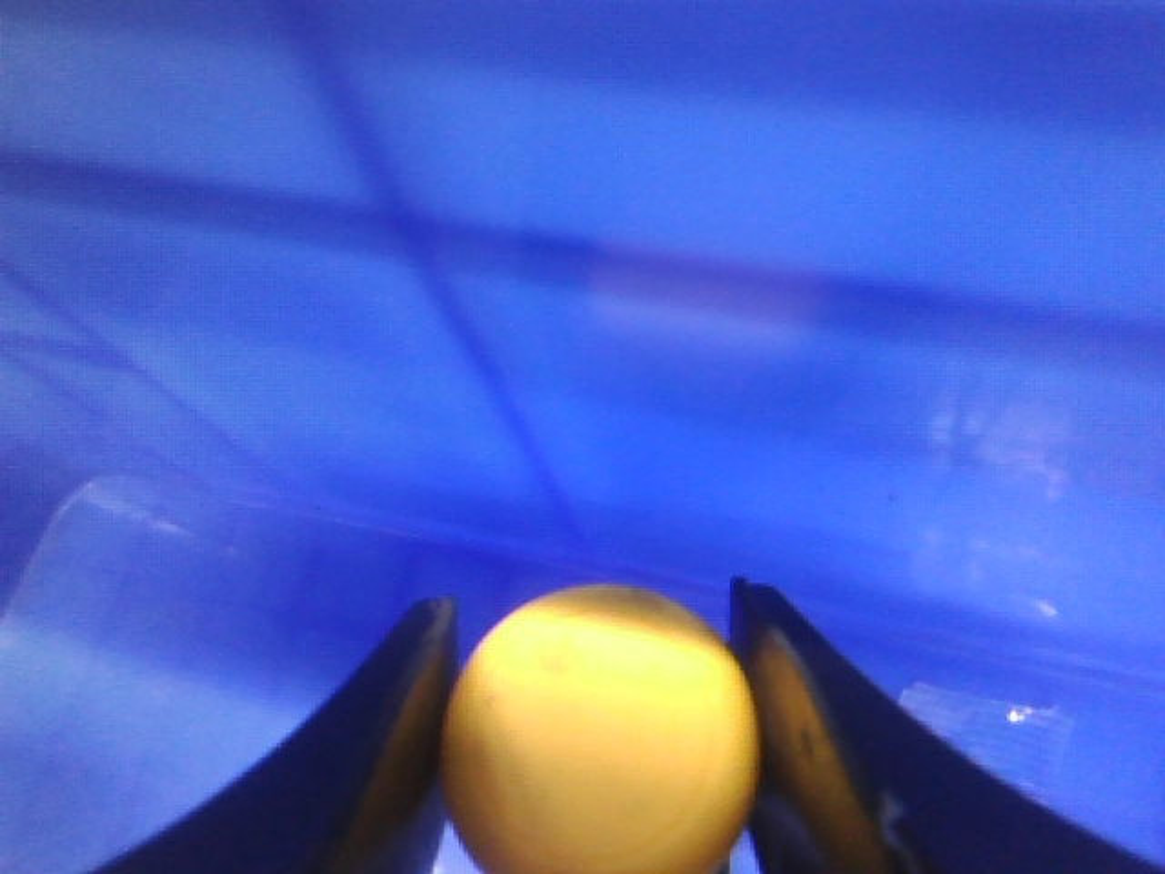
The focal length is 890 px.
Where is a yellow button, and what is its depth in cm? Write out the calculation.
Location: (601, 738)
Endpoints: (445, 729), (756, 729)
Size in pixels = 756 - 445 = 311 px
Real size ≈ 3.5 cm
Distance = focal length × real size / size in pixels = 890 × 3.5 / 311 = 10.0 cm
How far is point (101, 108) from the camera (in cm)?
7.4
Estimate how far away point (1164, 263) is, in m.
0.060
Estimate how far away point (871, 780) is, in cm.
7.2
